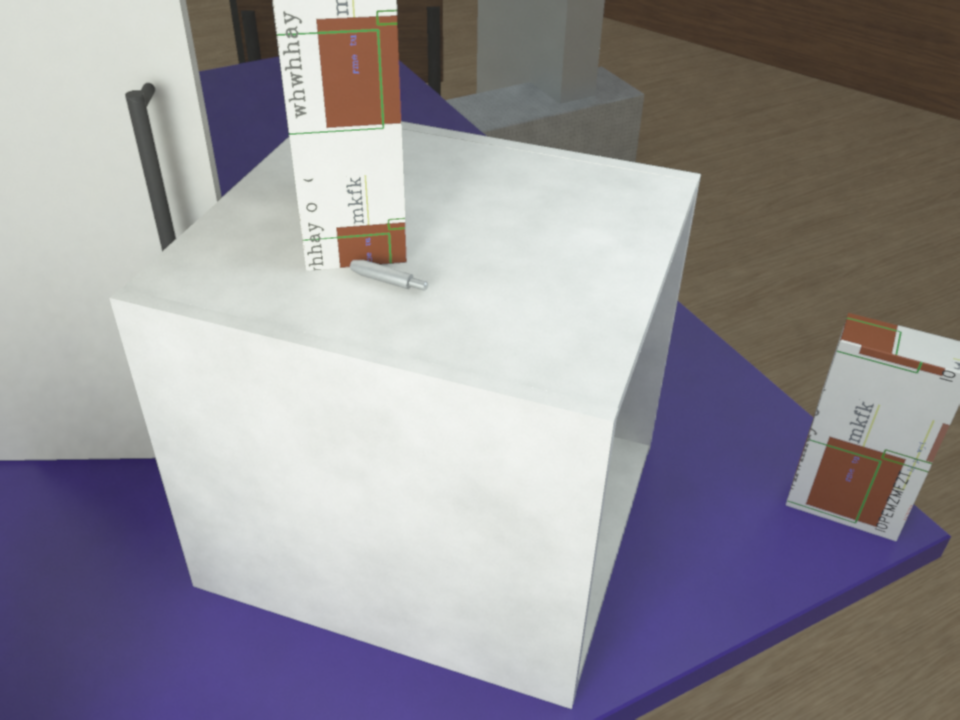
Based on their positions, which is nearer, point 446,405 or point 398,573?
point 446,405

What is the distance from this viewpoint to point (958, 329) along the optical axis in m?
2.502

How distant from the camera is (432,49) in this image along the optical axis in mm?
2021

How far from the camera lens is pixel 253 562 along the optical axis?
0.662 m

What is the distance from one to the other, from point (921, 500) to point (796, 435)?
1.387 meters

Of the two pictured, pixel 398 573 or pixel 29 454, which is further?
pixel 29 454

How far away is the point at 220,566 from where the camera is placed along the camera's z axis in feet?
2.234

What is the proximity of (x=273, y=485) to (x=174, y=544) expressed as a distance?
0.191 m

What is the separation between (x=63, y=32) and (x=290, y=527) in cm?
33.6

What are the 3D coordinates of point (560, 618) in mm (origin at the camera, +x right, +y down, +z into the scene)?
(49, 159, 582)

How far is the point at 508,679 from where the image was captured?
0.644 m

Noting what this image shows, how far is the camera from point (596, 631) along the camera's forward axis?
687 millimetres

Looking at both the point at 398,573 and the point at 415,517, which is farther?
the point at 398,573

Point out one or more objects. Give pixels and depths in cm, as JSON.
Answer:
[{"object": "plug", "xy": [387, 275], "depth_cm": 54.9}]

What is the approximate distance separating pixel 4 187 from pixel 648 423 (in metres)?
0.520

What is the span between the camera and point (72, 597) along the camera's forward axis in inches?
27.65

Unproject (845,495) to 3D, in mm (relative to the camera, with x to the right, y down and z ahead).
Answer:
(288, 107, 749)

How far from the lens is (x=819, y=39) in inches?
143.22
